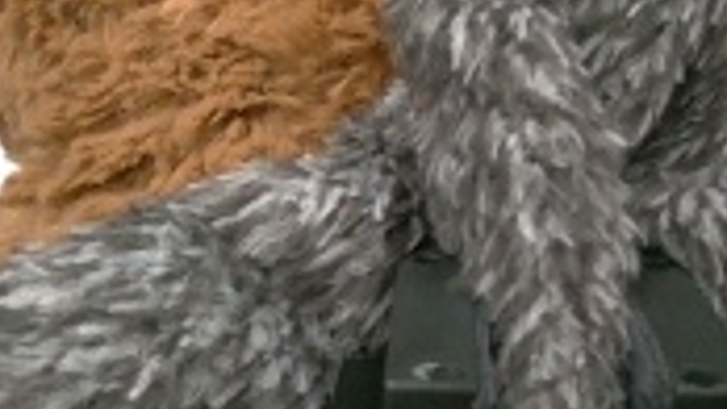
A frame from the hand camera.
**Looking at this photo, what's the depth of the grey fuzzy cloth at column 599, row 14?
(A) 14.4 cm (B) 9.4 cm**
(B)

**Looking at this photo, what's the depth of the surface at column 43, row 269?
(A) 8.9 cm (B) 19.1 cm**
(A)

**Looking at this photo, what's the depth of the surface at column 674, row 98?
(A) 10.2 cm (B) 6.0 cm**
(A)

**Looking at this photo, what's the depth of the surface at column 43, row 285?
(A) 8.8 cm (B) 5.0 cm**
(A)

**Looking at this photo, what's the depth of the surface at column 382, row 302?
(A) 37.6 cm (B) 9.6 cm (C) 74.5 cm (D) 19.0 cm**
(B)

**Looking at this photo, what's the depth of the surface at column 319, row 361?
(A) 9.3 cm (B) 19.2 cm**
(A)

